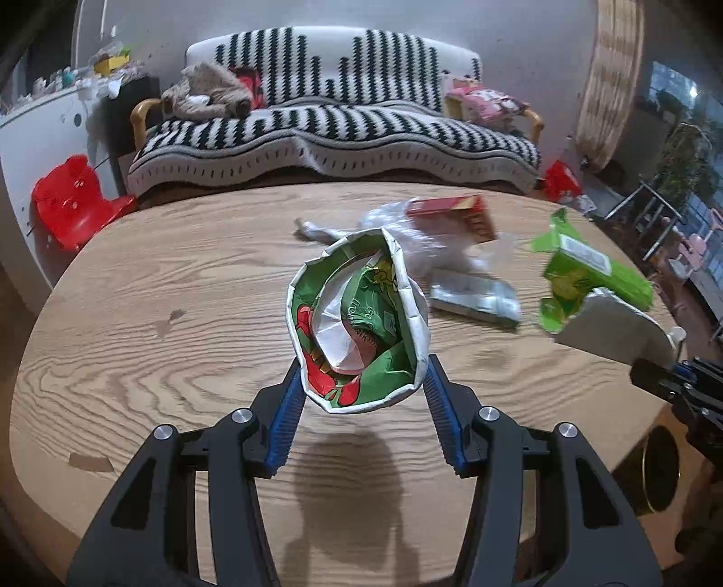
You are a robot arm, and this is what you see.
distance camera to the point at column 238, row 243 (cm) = 33.0
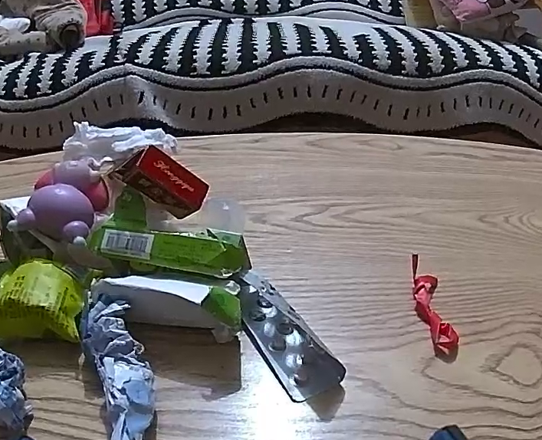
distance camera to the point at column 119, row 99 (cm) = 98.3
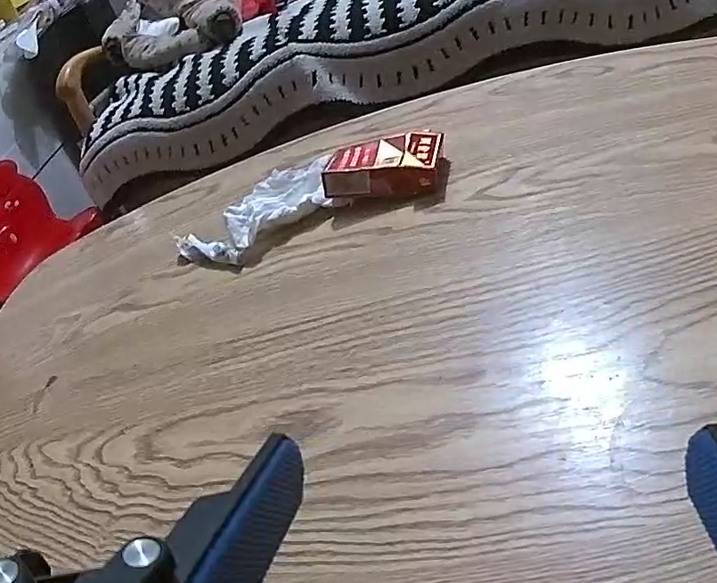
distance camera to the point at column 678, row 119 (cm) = 35.3
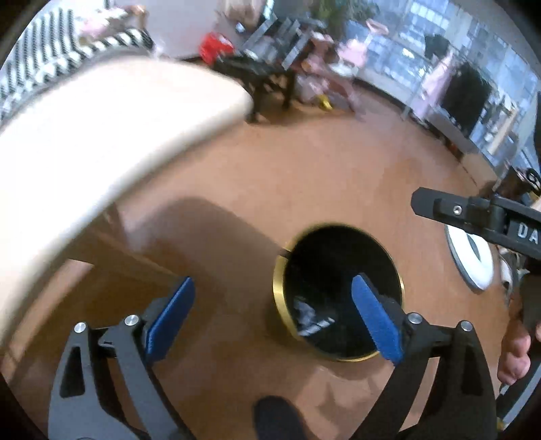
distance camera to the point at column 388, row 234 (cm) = 75.5
